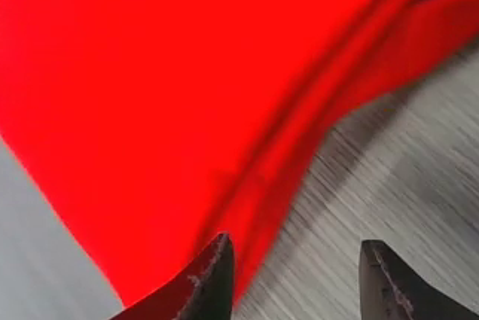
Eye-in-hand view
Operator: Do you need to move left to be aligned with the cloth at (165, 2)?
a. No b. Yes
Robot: b
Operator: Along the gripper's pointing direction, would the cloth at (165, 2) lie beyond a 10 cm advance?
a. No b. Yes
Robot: a
